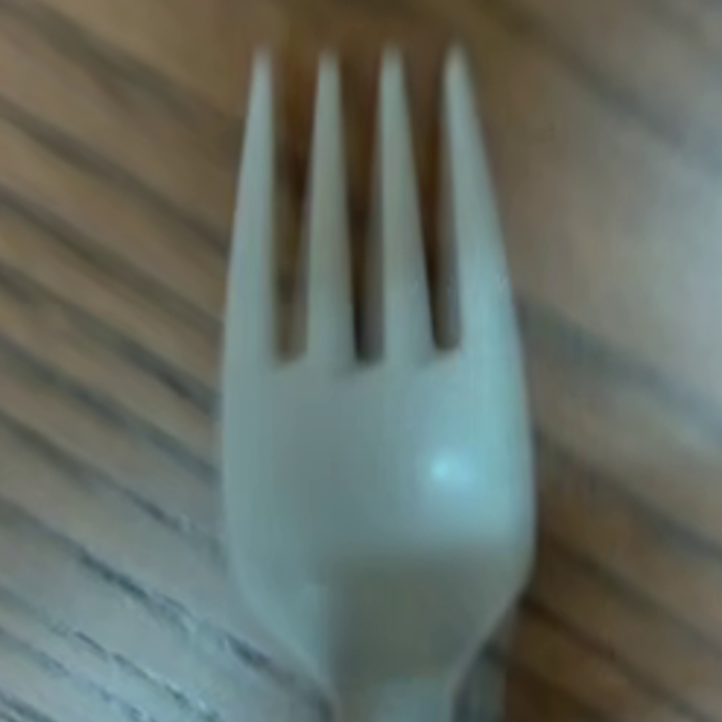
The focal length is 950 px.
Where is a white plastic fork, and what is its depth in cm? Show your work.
Pixel: (375, 442)
Opposite edges: (226, 515), (533, 515)
Apparent size = 533 − 226 = 307 px
True size ≈ 2.9 cm
Distance = focal length × true size ÷ apparent size = 950 × 2.9 ÷ 307 = 9.0 cm
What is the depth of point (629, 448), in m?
0.089
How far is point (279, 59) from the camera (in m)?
0.081
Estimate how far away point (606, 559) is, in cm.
9.3
